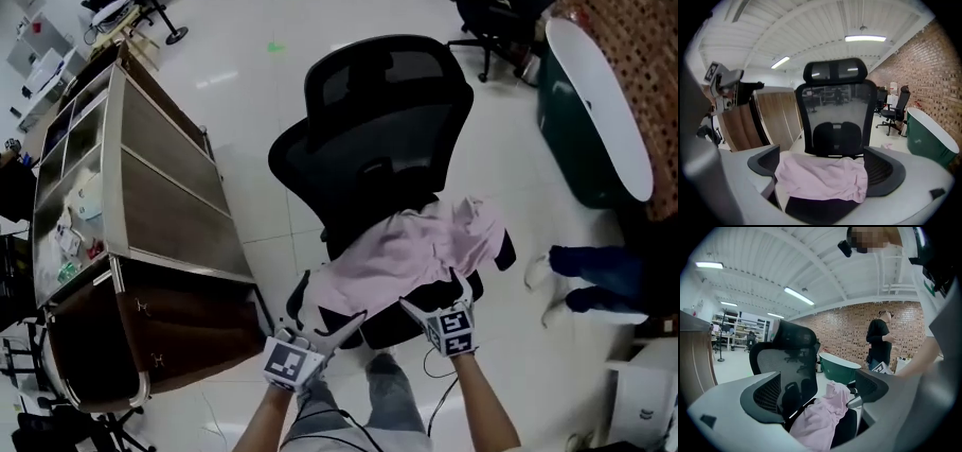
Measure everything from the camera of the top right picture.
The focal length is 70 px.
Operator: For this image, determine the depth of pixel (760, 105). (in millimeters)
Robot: 477
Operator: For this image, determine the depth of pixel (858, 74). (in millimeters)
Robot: 287
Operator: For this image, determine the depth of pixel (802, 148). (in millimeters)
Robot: 1143
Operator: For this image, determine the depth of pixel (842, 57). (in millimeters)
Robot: 3097
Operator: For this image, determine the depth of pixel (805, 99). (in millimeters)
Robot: 408
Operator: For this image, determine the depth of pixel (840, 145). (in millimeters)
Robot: 401
